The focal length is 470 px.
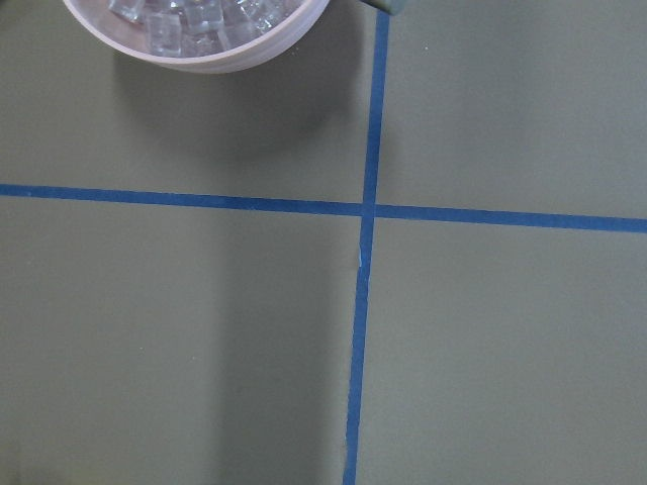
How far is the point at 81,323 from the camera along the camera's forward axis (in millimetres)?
393

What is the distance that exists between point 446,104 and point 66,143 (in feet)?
1.026

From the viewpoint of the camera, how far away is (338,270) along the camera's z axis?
14.33 inches

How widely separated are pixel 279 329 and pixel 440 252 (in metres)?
0.139

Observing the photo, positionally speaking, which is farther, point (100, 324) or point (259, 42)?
point (100, 324)

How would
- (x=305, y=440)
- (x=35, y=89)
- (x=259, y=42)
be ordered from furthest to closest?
(x=35, y=89), (x=305, y=440), (x=259, y=42)

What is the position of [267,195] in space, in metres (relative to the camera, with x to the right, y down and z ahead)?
(-0.046, -0.036, 0.371)

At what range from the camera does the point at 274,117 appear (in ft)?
1.211

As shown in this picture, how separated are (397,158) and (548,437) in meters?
0.236

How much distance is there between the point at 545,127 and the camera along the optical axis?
343 mm

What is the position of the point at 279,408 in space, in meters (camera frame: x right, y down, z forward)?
(-0.036, 0.133, 0.371)

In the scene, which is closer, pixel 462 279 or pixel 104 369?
pixel 462 279

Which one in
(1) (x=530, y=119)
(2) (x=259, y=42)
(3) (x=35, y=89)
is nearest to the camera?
(2) (x=259, y=42)

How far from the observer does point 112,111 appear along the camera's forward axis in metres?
0.387

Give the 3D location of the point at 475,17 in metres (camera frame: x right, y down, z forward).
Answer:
(0.113, -0.167, 0.348)

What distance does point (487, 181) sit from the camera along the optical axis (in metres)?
0.348

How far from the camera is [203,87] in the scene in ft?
1.236

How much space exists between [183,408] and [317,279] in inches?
6.08

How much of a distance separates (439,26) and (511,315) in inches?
8.79

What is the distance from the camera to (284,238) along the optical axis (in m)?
0.369

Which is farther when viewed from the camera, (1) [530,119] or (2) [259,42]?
(1) [530,119]

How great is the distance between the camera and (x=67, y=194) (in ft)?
1.291

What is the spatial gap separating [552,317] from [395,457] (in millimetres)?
158
